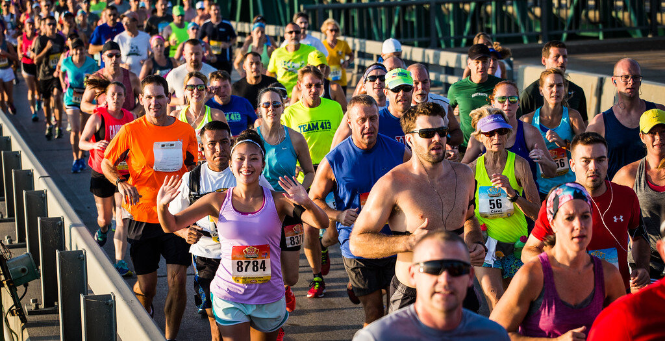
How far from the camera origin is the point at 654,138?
40.1 feet

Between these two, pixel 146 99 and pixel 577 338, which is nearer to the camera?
pixel 577 338

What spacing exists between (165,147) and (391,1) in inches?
998

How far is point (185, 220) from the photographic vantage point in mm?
10773

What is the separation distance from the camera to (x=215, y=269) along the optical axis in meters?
12.4

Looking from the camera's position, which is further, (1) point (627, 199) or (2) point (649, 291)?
(1) point (627, 199)

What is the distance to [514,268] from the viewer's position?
12.4 meters

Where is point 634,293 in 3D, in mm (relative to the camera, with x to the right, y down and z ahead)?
(1153, 472, 6664)

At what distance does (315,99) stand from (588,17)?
2788 centimetres

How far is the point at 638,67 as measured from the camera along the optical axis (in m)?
15.4

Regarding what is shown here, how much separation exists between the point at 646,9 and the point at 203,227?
1363 inches

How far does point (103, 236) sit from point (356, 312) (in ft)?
16.1

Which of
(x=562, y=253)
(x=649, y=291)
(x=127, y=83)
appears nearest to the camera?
(x=649, y=291)

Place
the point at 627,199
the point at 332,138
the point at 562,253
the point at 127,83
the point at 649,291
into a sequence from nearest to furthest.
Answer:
the point at 649,291 → the point at 562,253 → the point at 627,199 → the point at 332,138 → the point at 127,83

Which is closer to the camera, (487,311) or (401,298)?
(401,298)

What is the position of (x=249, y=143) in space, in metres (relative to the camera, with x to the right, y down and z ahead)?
(-0.52, -0.17, 10.90)

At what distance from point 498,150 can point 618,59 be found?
27.0 metres

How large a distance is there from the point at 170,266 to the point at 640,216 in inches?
166

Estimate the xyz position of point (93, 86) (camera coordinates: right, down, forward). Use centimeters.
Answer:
(-272, -96, 1987)

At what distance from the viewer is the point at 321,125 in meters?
17.4

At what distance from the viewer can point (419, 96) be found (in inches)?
654

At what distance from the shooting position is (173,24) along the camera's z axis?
33719 mm

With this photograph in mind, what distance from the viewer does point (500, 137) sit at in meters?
12.7
